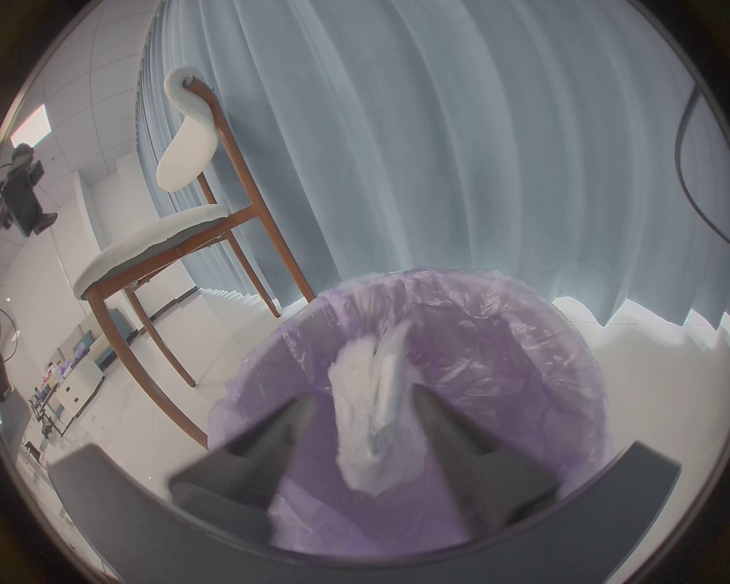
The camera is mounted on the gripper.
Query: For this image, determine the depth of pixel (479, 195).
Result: 29.8 cm.
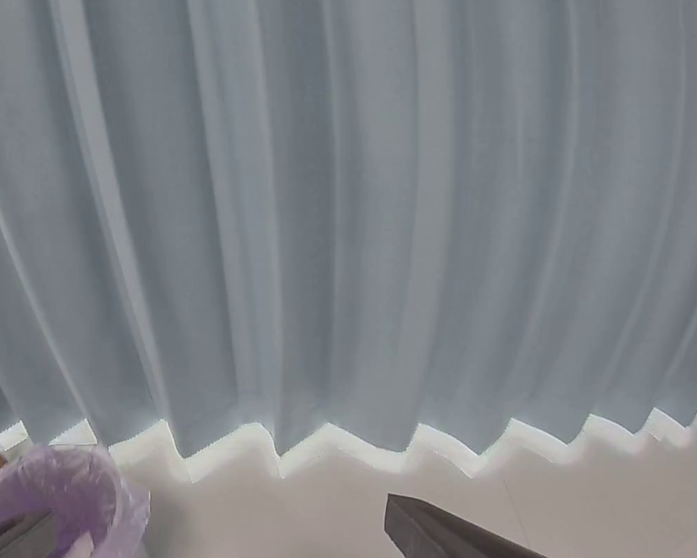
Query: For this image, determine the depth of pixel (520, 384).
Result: 66.9 cm.
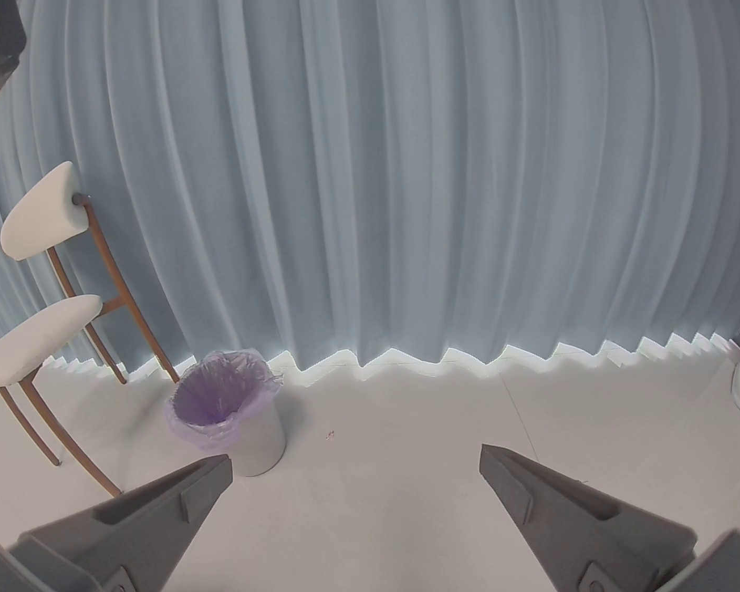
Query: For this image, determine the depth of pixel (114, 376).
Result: 76.8 cm.
